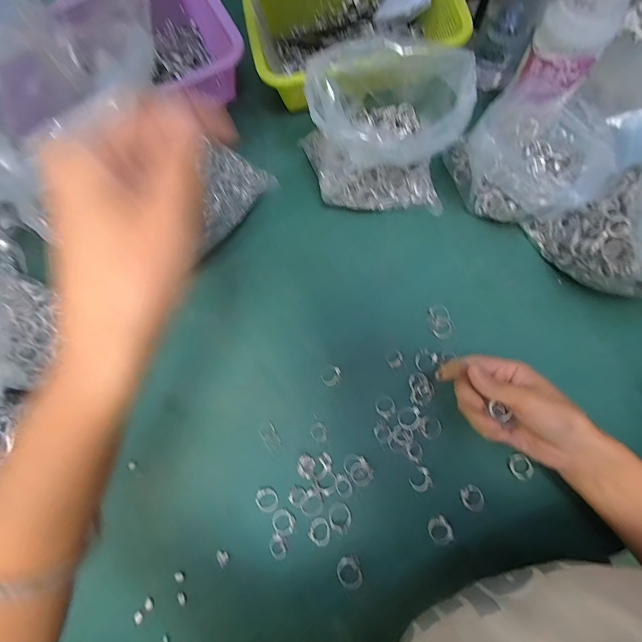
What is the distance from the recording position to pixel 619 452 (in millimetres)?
268

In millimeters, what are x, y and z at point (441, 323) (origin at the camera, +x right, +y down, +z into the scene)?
(139, 3, 386)

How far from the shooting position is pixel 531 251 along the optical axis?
1.337 ft

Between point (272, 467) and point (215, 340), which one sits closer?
point (272, 467)

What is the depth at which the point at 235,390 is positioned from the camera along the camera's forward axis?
39.1cm

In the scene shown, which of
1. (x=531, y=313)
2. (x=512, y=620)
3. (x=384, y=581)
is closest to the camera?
(x=512, y=620)

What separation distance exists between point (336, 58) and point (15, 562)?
1.336 feet

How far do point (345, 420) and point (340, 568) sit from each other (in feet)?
0.46

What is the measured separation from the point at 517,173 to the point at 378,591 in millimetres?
469

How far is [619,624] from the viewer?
19.1cm

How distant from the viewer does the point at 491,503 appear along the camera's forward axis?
1.128 feet

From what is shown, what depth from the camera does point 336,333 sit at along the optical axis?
0.41 meters

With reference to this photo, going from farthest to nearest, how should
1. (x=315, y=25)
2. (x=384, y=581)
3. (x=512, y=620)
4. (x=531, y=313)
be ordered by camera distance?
(x=315, y=25) > (x=531, y=313) > (x=384, y=581) > (x=512, y=620)

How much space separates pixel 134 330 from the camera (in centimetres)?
13.1

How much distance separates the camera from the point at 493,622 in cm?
21.0

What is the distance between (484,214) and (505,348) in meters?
0.16

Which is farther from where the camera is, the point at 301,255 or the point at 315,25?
the point at 315,25

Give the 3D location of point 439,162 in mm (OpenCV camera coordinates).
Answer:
(150, -200, 425)

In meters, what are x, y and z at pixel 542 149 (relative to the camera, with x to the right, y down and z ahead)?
(0.249, -0.193, 0.378)

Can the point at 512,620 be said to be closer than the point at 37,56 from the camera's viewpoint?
Yes

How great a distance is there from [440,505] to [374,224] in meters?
0.33

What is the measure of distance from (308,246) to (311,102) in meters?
0.16

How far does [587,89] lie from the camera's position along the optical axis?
1.419ft
